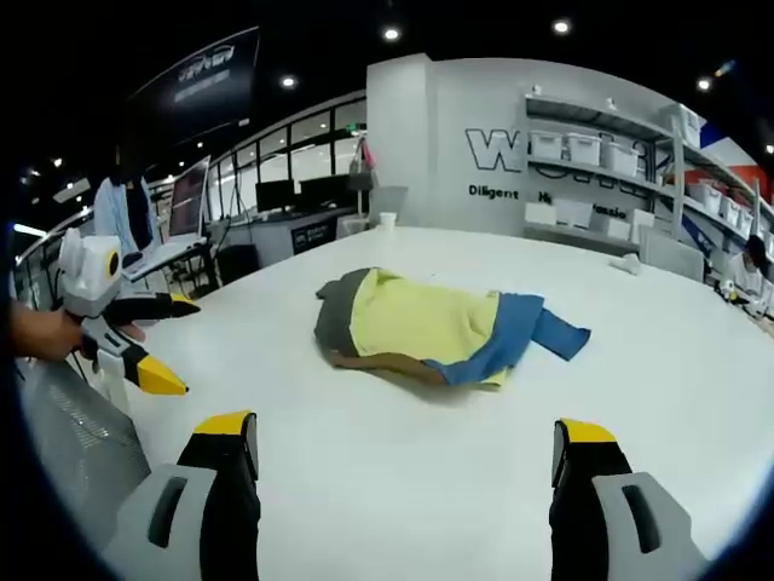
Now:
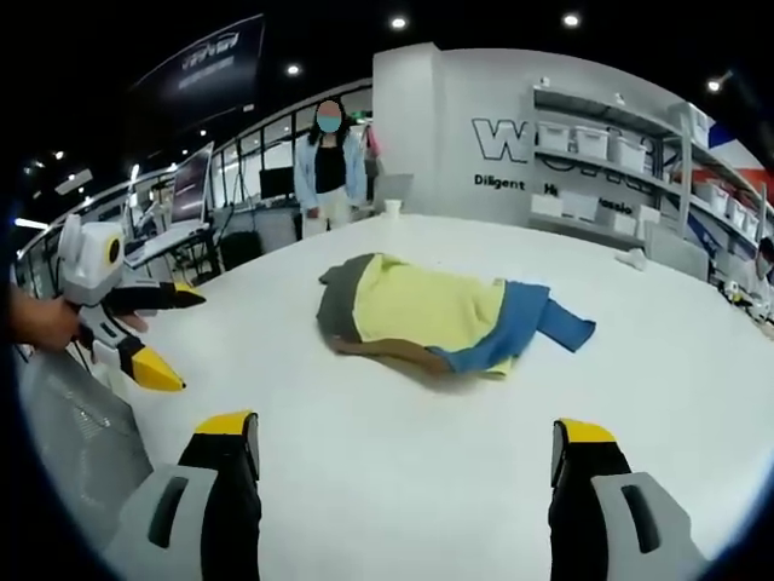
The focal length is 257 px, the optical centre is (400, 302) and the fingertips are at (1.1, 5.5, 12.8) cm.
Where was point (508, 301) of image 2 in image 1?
[502, 313]
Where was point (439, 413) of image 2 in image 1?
[436, 423]
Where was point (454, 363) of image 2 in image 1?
[449, 375]
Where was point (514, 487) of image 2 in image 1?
[512, 493]
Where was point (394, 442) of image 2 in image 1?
[392, 452]
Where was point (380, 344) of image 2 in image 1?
[376, 358]
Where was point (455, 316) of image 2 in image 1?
[450, 329]
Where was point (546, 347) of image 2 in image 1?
[540, 357]
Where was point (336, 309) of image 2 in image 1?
[333, 323]
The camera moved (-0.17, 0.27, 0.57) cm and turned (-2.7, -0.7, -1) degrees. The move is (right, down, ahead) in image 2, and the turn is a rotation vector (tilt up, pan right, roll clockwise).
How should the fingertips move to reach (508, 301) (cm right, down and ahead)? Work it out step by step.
Match in image 1: (502, 313)
Lens distortion: small
Corrected for the turn = (502, 313) rotated by (2.7, 0.7, 1) degrees = (505, 303)
Shift in x = 505 - 508 = -3 px, too small to triangulate
Depth: about 32.8 cm
Right of the camera: about 14.7 cm
Down from the camera: about -0.1 cm
From the fingertips = (right, down, depth) - fingertips = (14.7, -0.1, 32.8) - (1.1, 5.5, 12.8) = (13.6, -5.6, 20.0) cm
Is that point where the fingertips would close? no
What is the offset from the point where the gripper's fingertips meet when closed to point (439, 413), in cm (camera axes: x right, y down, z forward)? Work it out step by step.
Match in image 1: (436, 423)
Lens distortion: small
Corrected for the turn = (436, 423) rotated by (2.7, 0.7, 1) degrees = (436, 409)
Shift in y = 409 - 413 = -4 px, too small to triangulate
Depth: about 21.0 cm
Right of the camera: about 3.4 cm
Down from the camera: about 9.8 cm
From the fingertips = (right, down, depth) - fingertips = (3.4, 9.8, 21.0) - (1.1, 5.5, 12.8) = (2.3, 4.3, 8.2) cm
Is that point where the fingertips would close? no
